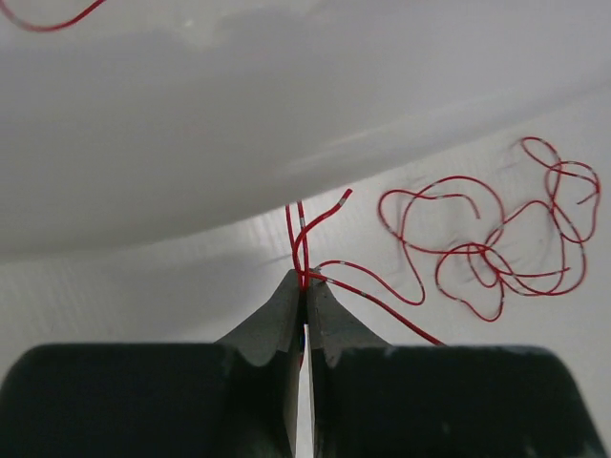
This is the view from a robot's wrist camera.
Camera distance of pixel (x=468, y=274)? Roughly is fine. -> 22 cm
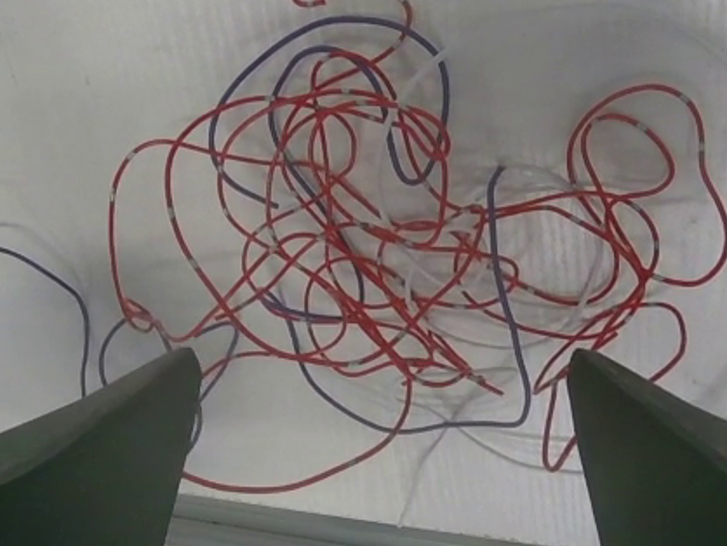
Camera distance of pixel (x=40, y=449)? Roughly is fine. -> 9 cm
